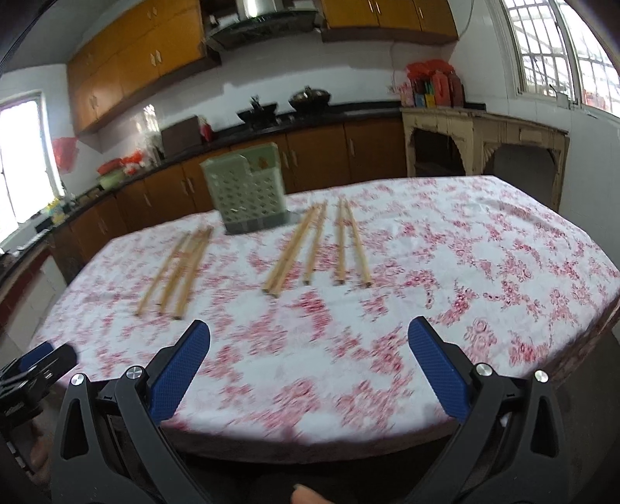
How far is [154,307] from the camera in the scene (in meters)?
0.291

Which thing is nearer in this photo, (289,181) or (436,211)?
(436,211)

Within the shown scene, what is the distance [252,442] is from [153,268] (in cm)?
37.3

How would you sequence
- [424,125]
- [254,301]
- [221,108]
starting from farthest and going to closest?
[221,108] → [424,125] → [254,301]

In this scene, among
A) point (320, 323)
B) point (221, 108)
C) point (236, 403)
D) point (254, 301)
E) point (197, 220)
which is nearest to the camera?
point (236, 403)

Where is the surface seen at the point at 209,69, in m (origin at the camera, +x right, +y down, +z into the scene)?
(-0.893, -1.619, 1.522)

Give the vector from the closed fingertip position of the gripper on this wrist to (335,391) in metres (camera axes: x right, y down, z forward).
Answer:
(0.020, 0.076, 0.041)

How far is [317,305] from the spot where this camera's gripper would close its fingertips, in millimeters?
129

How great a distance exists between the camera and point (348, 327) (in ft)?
0.734

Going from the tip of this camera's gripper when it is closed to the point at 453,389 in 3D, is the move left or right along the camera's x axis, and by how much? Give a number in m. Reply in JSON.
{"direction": "right", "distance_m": 0.049}

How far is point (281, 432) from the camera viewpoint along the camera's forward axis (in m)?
0.145

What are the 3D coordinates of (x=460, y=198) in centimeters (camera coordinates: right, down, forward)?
(32.5, -11.5, 43.1)

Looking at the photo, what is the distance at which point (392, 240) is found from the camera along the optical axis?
0.336m

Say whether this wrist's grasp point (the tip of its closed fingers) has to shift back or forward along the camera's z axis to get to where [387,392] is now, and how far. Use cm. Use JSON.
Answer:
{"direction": "forward", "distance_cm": 3.1}

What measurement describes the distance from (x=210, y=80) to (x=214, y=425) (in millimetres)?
2335

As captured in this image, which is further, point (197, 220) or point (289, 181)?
point (289, 181)

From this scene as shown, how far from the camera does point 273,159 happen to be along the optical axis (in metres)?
0.423

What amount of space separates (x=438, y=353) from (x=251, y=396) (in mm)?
163

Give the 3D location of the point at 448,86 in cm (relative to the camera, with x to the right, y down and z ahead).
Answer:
(110.2, -131.9, 132.0)

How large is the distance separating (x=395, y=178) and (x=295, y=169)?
70.6 cm

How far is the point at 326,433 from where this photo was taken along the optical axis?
141 millimetres

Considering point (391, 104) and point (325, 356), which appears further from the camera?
point (391, 104)

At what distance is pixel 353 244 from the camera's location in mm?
345

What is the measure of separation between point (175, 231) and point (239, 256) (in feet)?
0.899

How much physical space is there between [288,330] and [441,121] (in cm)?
112.1

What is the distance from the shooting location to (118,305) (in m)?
0.305

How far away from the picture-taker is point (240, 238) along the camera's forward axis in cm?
42.3
